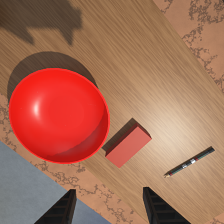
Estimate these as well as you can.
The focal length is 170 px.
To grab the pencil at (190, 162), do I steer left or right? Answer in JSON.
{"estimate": "right"}

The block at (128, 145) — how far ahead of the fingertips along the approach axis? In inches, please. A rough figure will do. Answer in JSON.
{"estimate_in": 8}

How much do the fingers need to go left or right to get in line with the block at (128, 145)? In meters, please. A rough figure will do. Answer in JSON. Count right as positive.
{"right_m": 0.04}

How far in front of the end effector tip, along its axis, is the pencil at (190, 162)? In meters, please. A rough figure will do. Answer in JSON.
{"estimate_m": 0.20}

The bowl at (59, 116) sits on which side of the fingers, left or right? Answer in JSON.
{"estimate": "left"}

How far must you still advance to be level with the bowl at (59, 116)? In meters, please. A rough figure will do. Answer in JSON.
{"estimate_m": 0.22}

